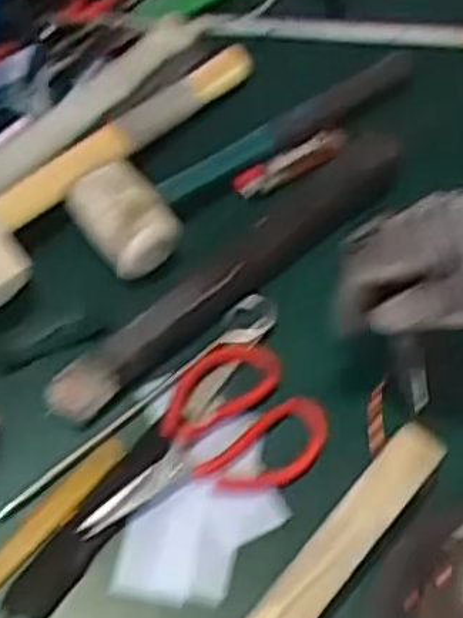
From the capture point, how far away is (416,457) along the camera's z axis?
47.8 cm

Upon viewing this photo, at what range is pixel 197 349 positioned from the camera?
54.6cm

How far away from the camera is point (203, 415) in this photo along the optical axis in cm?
52.5

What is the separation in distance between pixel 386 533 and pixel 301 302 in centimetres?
16.6

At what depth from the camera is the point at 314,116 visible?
2.056ft

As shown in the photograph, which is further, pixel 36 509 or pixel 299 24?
pixel 299 24

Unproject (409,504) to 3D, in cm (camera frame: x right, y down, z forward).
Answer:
(10.1, 11.1, 46.4)

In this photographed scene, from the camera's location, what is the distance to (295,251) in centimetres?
56.7

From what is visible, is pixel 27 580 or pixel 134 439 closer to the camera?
pixel 27 580

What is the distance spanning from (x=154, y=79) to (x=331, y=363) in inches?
10.47

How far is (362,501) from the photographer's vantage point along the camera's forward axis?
464mm

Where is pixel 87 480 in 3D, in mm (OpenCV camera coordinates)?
(-88, 105, 495)

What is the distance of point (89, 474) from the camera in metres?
0.496

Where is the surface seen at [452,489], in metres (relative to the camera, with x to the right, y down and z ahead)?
(0.130, 0.106, 0.484)

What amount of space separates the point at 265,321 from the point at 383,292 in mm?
117

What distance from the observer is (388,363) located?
0.548m

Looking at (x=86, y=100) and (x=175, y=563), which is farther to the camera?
(x=86, y=100)

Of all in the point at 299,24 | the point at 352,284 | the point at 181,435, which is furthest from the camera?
the point at 299,24

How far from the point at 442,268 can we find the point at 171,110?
0.903 ft

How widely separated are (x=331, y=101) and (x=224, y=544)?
0.343 meters

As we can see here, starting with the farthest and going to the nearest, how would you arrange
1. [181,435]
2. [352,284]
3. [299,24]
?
[299,24] → [181,435] → [352,284]

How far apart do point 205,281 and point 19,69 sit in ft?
0.849

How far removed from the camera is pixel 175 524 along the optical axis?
0.483 m
